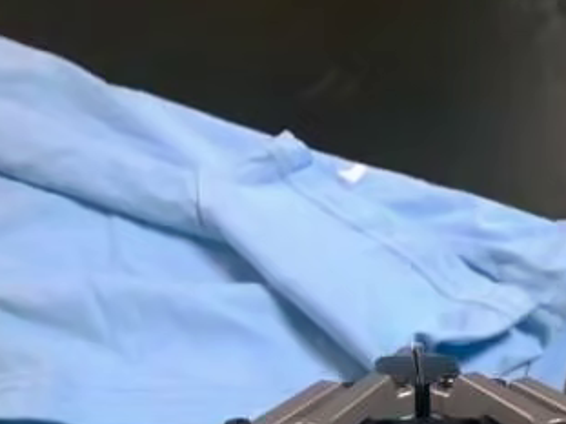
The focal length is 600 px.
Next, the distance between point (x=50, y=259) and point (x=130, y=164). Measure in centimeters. 6.2 cm
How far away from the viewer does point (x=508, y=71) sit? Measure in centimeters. 44.7 cm
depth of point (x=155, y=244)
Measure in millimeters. 308 mm
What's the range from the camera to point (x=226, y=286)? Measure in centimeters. 28.5 cm
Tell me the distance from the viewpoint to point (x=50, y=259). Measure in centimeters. 30.0 cm
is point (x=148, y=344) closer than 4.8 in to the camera no
